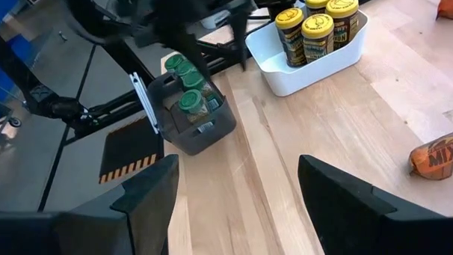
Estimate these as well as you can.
<question>Given that the green-lidded jar at (195, 82) won't move, must the white tray at (288, 79) go left or right to reach it?</question>
<answer>Left</answer>
<question>vertically in the picture, does the white tray at (288, 79) go down or up to reach the dark grey tray at (180, 132)?</question>
<answer>Down</answer>
<question>Which way do you shift the gripper sideways to widen the gap between it and the dark grey tray at (180, 132)?</question>
<answer>Right</answer>
<question>As seen in the frame, should the green-lidded jar at (195, 82) be carried up or down to reach the dark grey tray at (180, 132)?</question>
<answer>Down</answer>
